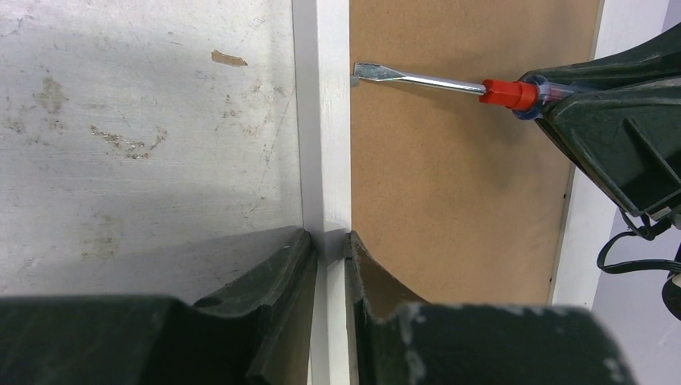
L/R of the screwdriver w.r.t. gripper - right
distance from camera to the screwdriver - 169 millimeters
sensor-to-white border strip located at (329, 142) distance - 140 millimeters
